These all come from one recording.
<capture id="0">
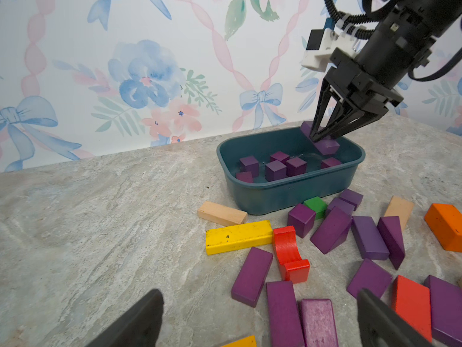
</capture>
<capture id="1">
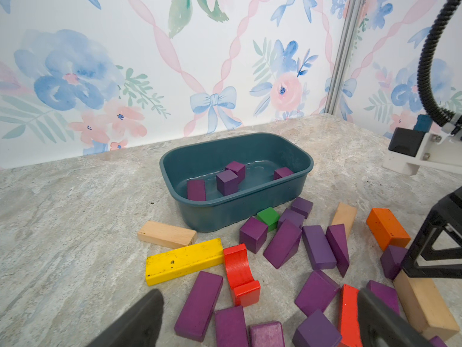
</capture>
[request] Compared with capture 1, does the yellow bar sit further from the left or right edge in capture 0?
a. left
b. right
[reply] a
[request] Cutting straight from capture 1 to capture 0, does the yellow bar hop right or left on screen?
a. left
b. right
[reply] b
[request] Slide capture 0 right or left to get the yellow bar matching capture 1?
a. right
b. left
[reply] b
